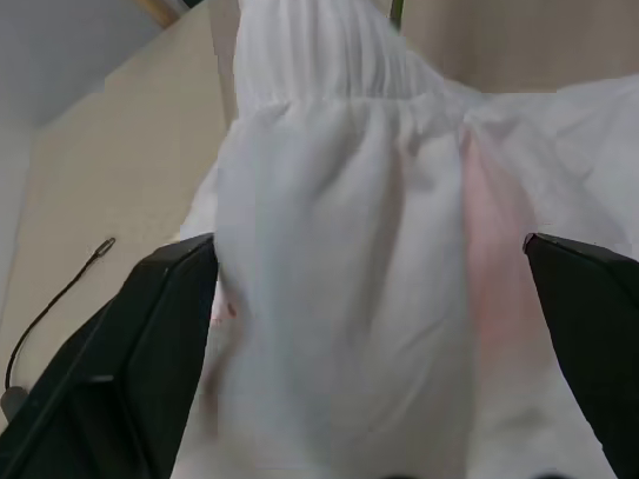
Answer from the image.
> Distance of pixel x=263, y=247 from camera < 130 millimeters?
yes
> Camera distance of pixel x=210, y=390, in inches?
Roughly 3.5 inches from the viewpoint.
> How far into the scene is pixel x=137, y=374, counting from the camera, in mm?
64 millimeters or so.
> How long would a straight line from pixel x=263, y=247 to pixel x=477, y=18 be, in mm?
They're about 353 millimeters apart.
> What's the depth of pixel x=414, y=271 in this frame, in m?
Estimated at 0.099 meters.
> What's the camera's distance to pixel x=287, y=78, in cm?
I'd say 11.0 centimeters.
